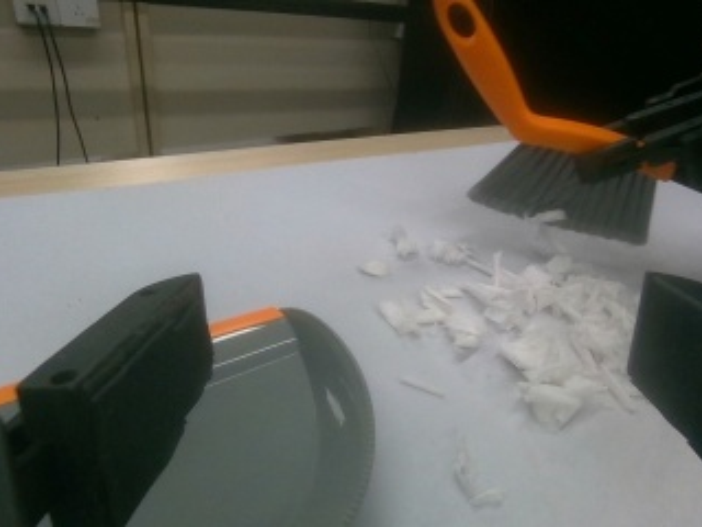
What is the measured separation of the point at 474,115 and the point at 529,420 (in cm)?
135.3

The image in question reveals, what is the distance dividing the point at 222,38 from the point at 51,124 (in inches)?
20.47

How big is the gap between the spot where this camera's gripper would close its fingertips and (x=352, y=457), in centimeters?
9.9

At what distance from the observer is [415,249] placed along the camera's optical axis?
360 millimetres

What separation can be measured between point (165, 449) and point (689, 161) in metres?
0.335

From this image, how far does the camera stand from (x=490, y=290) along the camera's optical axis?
1.037 feet

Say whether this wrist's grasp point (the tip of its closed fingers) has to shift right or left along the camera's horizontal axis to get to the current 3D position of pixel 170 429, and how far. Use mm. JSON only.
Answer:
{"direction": "left", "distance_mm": 45}

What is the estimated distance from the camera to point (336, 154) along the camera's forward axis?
1.824 ft

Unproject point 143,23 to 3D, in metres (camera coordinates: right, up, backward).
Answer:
(-0.546, 0.636, -1.279)

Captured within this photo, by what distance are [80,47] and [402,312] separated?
129.0cm

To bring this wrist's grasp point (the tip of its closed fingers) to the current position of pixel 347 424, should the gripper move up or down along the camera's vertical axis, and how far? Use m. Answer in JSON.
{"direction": "down", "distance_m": 0.061}

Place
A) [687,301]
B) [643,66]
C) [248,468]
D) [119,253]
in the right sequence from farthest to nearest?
1. [643,66]
2. [119,253]
3. [248,468]
4. [687,301]

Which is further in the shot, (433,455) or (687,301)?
(433,455)

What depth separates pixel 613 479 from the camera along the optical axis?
21.2cm

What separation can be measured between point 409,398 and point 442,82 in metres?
1.492

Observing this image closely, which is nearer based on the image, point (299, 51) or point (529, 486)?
point (529, 486)

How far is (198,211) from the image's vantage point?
368 millimetres

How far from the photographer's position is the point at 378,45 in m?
1.684

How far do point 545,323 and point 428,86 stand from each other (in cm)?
146.3

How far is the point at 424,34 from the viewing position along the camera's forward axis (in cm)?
154.8

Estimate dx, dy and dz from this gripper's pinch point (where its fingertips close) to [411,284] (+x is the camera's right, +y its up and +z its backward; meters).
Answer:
(0.026, -0.007, -0.209)

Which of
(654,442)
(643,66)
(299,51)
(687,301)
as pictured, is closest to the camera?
(687,301)

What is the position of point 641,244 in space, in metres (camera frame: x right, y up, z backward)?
(0.262, 0.017, -0.415)

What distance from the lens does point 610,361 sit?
10.58 inches

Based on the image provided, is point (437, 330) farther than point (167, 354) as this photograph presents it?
Yes

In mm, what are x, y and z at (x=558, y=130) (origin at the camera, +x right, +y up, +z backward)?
(142, 91, -318)

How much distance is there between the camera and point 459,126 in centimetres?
151.5
